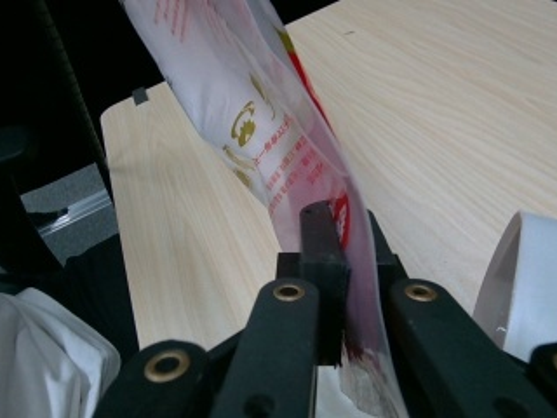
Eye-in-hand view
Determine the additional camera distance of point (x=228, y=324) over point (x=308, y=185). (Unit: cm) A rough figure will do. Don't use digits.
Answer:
seventeen centimetres
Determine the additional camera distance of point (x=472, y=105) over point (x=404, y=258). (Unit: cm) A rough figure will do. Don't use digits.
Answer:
nine centimetres
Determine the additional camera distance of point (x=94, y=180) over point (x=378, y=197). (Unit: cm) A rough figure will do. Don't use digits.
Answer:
one hundred seventeen centimetres
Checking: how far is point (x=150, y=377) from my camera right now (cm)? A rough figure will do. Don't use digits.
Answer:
five centimetres
